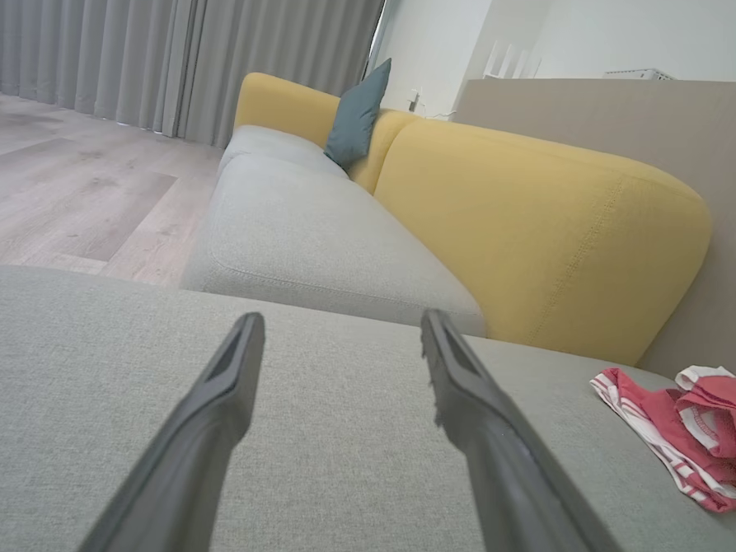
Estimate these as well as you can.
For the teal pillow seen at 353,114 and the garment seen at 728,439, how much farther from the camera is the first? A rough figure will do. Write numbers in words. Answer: one hundred fifty-six centimetres
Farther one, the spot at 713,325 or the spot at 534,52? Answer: the spot at 534,52
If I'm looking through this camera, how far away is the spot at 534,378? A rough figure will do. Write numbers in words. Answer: forty-nine centimetres
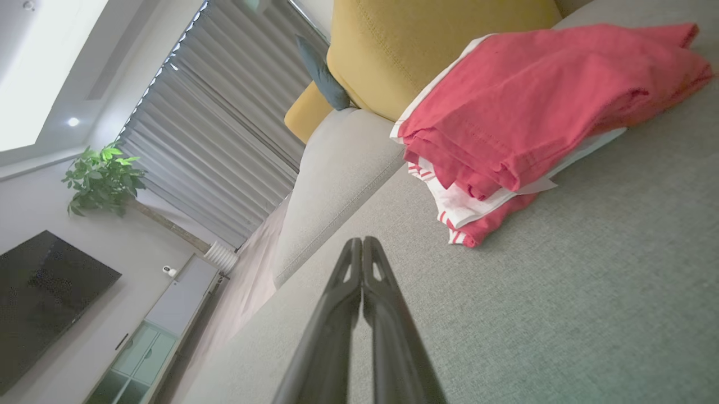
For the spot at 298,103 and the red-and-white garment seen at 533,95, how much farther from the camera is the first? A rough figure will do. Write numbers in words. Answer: two hundred fifty-nine centimetres
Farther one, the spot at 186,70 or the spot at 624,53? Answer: the spot at 186,70
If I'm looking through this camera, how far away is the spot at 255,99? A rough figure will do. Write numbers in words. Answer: three hundred forty-three centimetres
